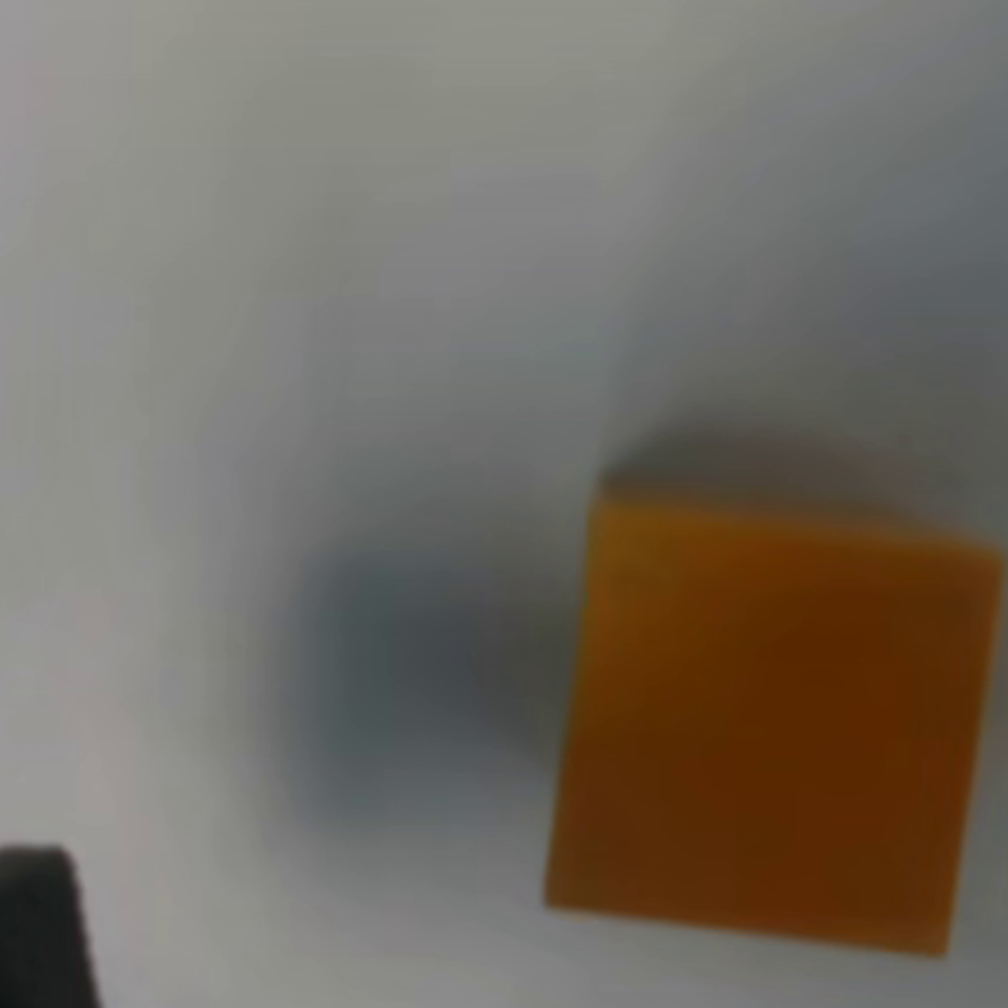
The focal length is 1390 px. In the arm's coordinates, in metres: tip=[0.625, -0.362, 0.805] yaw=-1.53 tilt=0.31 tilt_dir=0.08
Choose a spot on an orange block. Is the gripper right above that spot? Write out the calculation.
Orange block: at (771, 715)
Where the gripper would land: (642, 857)
Error right in the image ~ 0.013 m
Error up in the image ~ 0.014 m
Image right, in the arm's axes = (cos(yaw), sin(yaw)) = (cos(-1.53), sin(-1.53)) = (0.041, -0.999)
Image up, in the arm's axes = (-sin(yaw), cos(yaw)) = (0.999, 0.041)
Move = error right * image right + error up * image up = 0.013 * (0.041, -0.999) + 0.014 * (0.999, 0.041) = (0.015, -0.012) m
Target = tip + move = (0.625, -0.362) + (0.015, -0.012) = (0.640, -0.374) m
Distance to move = sqrt(0.015**2 + (-0.012)**2) = 0.019 m
Lined up (within 0.02 m)? 0.019 < 0.02, so yes
